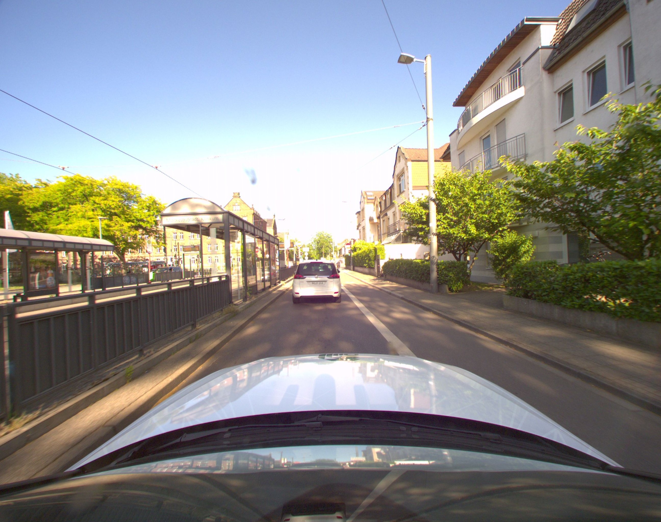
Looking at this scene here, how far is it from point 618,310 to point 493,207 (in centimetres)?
615

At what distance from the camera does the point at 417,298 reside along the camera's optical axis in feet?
29.8

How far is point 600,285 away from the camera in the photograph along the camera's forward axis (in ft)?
14.1

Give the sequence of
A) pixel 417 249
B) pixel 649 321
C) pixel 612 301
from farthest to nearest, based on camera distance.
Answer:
1. pixel 417 249
2. pixel 612 301
3. pixel 649 321

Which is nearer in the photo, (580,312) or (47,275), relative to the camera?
(580,312)

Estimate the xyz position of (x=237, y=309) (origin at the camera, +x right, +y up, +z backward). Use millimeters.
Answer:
(-2672, -1349, -6758)

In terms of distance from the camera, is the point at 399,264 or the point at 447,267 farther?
the point at 399,264

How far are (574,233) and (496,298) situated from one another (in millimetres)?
2579

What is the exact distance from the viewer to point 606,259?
15.2ft

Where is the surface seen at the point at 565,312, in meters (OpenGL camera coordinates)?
(4.63, -1.06, -4.97)

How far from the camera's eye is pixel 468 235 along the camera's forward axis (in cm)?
967

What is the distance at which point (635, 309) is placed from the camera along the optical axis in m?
3.84

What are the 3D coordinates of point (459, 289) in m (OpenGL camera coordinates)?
(5.29, -1.24, -10.50)

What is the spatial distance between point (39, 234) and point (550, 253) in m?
21.7

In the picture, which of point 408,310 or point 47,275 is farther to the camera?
point 47,275

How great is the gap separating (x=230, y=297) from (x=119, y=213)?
33.7 metres

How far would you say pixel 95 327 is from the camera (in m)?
2.76

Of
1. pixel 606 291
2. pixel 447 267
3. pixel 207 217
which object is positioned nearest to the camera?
pixel 606 291

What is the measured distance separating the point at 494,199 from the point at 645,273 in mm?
6648

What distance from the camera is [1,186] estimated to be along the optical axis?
1195 inches

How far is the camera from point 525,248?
9.79 metres

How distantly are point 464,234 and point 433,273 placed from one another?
191 cm

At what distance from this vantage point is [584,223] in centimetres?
533
